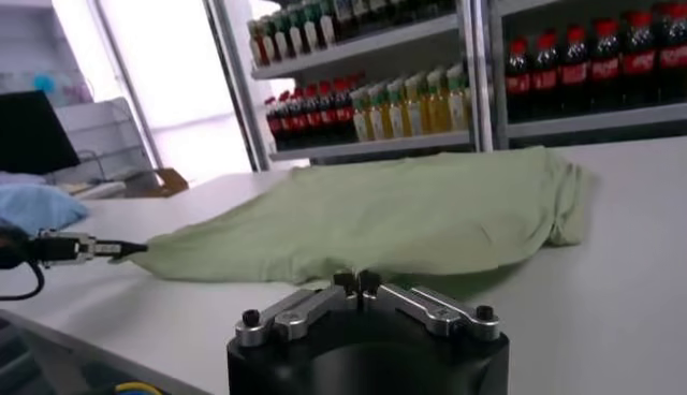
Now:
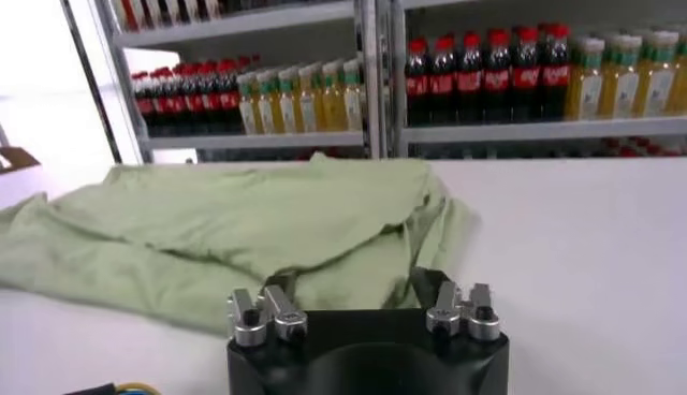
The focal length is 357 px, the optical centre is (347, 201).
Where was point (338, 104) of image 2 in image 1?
[442, 108]
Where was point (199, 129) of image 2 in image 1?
[318, 140]
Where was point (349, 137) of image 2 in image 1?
[454, 137]
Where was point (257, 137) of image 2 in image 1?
[368, 144]
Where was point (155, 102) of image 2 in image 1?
[282, 121]
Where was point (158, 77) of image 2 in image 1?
[284, 100]
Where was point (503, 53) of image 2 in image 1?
[612, 41]
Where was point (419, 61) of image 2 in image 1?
[520, 60]
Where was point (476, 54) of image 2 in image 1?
[580, 46]
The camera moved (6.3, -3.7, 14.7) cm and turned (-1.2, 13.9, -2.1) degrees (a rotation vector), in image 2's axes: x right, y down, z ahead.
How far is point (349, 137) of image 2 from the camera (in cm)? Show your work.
Same point in image 1: (454, 137)
Lens distortion: small
Corrected for the turn = (454, 137) rotated by (1.2, -13.9, 2.1) degrees = (367, 134)
Disparity in x = 367 - 349 = 18 px
Pixels from centre = 367 - 347 = 20 px
Depth = (focal length * move right - pixels from centre * move ahead) / disparity = (357 * 6.3 - 20 * 14.7) / 18 = (2249.1 - 294) / 18 = 1955.1 / 18 = 108.6 cm
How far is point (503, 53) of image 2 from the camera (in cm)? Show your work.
Same point in image 1: (612, 41)
Lens distortion: small
Corrected for the turn = (612, 41) rotated by (1.2, -13.9, 2.1) degrees = (503, 61)
Disparity in y = 61 - 53 = 8 px, too small to triangulate
Depth by eye ~ 91.8 cm
